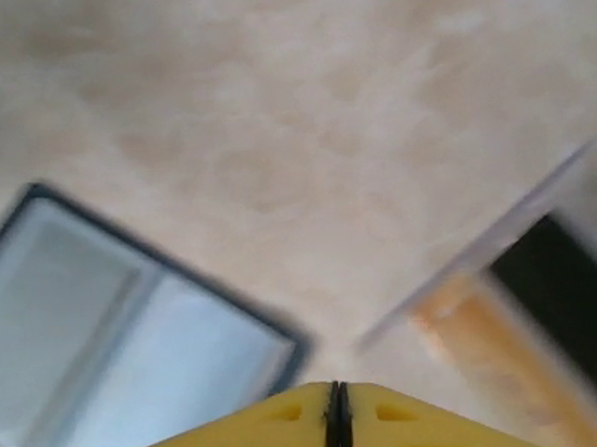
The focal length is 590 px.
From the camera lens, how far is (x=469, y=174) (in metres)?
0.27

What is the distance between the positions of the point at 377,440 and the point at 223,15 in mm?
275

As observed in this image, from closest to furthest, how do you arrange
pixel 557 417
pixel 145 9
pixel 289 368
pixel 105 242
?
pixel 557 417
pixel 289 368
pixel 105 242
pixel 145 9

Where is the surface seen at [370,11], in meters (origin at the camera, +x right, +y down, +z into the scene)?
(0.037, -0.109, 0.294)

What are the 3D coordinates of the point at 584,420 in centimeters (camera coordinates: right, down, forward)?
(9.5, 6.6, 19.2)

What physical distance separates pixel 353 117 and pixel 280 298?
0.304ft

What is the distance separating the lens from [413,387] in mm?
246

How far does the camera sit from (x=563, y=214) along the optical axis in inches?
10.09

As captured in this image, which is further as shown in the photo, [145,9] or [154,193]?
[145,9]

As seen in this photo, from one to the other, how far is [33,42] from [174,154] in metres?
0.11

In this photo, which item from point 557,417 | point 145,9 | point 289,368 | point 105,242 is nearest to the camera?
point 557,417

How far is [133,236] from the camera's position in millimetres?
283

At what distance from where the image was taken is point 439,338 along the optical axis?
0.779 ft

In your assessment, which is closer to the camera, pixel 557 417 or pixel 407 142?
pixel 557 417

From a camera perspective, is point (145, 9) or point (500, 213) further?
point (145, 9)

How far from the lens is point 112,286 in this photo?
0.877 feet

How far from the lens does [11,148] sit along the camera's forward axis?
0.997ft

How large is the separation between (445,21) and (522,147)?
2.99 inches

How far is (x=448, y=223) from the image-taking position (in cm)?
26.3

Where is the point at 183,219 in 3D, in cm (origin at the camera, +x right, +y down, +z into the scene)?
(-5.4, -0.2, 28.1)

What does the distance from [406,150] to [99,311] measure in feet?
0.51

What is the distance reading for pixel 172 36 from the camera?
30.7 cm

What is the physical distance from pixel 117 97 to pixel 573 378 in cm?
24.4
